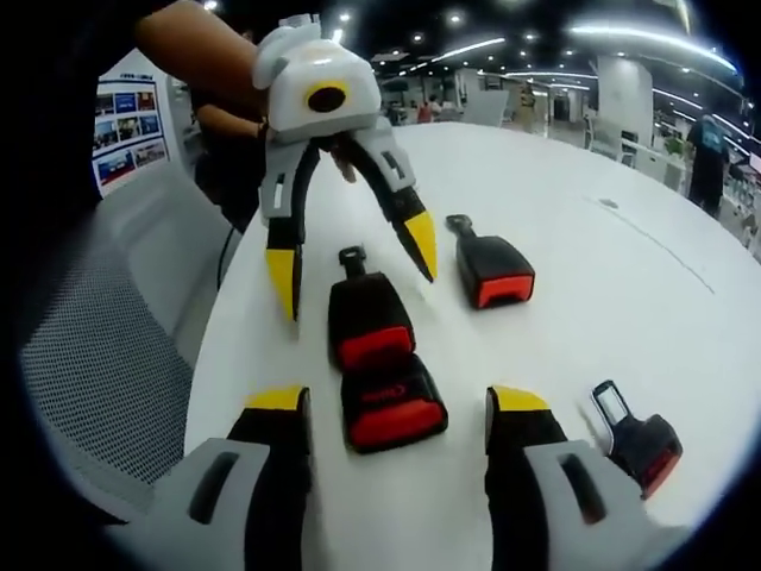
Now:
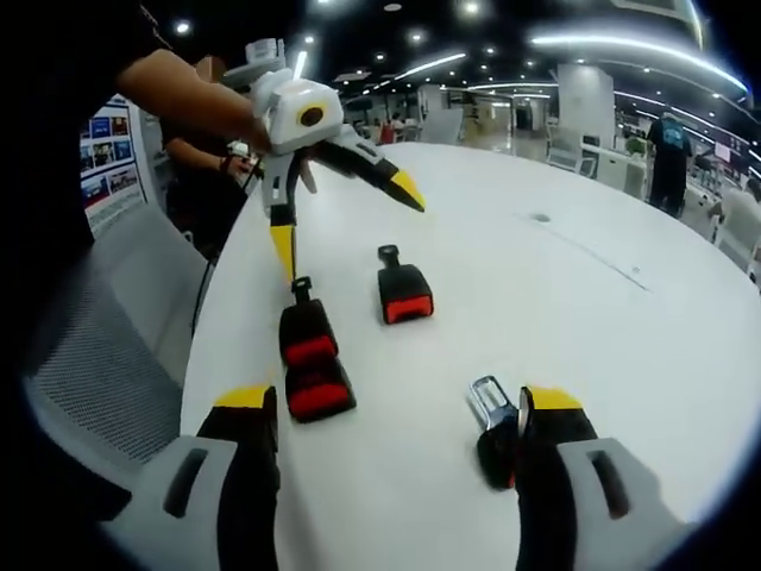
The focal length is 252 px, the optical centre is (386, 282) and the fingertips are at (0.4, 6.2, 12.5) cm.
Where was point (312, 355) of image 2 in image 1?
[380, 352]
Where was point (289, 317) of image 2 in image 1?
[341, 295]
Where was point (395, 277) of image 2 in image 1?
[485, 250]
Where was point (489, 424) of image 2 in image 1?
[612, 440]
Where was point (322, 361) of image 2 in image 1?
[397, 362]
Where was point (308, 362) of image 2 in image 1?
[375, 363]
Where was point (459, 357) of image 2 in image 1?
[567, 354]
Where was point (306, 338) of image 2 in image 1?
[370, 328]
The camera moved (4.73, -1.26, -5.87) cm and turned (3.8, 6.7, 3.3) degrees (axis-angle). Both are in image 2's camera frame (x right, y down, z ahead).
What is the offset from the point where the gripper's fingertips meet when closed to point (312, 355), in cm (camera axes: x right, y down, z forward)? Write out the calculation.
Same point in image 1: (380, 352)
Lens distortion: too large to triangulate
Estimated depth ≈ 19.9 cm
Right of the camera ≈ -6.3 cm
Down from the camera ≈ 6.1 cm
From the fingertips = (right, down, depth) − fingertips = (-6.3, 6.1, 19.9) − (0.4, 6.2, 12.5) = (-6.7, -0.1, 7.4) cm
If I closed now, would that point be between the fingertips? no
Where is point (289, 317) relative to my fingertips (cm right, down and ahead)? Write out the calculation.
Same point in image 1: (341, 295)
Lens distortion: too large to triangulate
Estimated depth ≈ 23.0 cm
Right of the camera ≈ -9.4 cm
Down from the camera ≈ 3.4 cm
From the fingertips = (right, down, depth) − fingertips = (-9.4, 3.4, 23.0) − (0.4, 6.2, 12.5) = (-9.8, -2.8, 10.5) cm
If I closed now, would that point be between the fingertips? no
